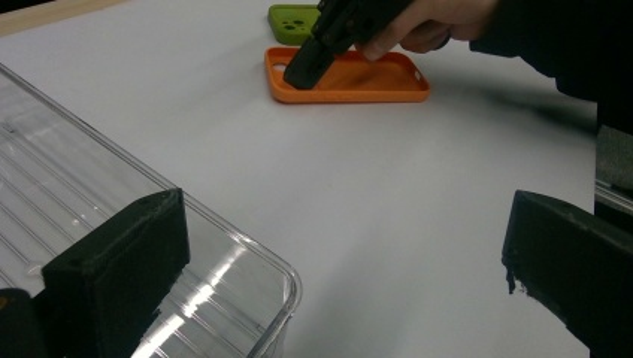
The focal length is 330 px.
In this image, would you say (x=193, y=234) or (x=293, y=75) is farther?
(x=293, y=75)

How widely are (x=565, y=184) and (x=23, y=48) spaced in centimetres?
47.9

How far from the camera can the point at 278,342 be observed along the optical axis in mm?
159

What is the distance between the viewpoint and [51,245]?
0.18 meters

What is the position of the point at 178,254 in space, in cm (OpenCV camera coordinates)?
(-3.4, 1.8, 7.9)

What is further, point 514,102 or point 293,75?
point 514,102

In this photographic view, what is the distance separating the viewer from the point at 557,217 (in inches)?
2.93

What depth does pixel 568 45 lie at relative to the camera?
0.27m

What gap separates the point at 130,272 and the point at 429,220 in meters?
0.19

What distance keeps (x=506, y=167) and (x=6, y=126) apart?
1.239ft

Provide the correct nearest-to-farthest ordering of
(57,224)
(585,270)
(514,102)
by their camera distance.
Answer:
(585,270), (57,224), (514,102)

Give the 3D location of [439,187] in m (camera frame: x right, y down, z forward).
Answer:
(0.092, 0.006, 0.242)

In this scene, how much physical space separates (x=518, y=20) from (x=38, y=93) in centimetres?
39.1

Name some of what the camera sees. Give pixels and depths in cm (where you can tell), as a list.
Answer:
- orange case (373, 82): 32.0 cm
- green case (291, 21): 36.3 cm
- clear tray (73, 179)

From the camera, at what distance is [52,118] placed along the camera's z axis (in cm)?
23.6

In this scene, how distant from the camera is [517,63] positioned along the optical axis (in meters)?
0.39

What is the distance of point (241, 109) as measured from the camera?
0.27 metres

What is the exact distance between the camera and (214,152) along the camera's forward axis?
234 millimetres
